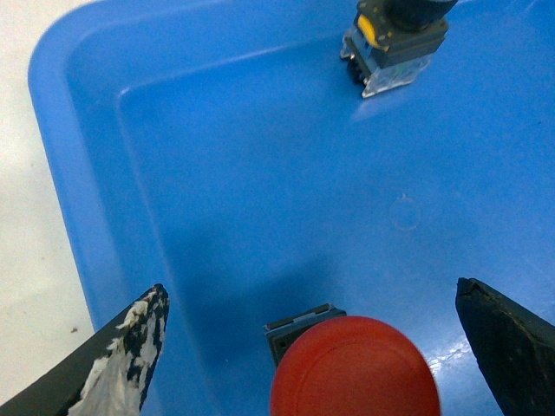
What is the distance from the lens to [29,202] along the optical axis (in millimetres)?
142

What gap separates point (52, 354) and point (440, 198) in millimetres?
176

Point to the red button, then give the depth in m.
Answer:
(353,372), 0.074 m

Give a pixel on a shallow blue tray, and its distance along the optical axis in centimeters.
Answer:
[78,173], 12.0 centimeters

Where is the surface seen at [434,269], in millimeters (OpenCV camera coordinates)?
(67, 23, 158)

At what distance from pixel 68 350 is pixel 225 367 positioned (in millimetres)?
59

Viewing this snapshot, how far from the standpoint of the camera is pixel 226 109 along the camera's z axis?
164mm

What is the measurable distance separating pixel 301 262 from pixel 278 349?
0.047 meters

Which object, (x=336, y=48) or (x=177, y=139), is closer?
(x=177, y=139)

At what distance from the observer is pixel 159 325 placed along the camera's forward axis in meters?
0.094

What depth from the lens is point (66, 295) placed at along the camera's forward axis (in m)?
0.135

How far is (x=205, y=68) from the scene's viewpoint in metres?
0.168

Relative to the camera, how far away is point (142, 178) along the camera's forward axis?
0.149m

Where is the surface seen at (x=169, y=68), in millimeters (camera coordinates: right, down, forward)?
(-54, -70, 161)

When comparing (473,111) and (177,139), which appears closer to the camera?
(177,139)

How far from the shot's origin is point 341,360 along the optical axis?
0.074 meters

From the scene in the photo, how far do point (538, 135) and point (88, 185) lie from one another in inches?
8.57

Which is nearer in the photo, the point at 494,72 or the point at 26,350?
the point at 26,350

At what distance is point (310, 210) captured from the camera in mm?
157
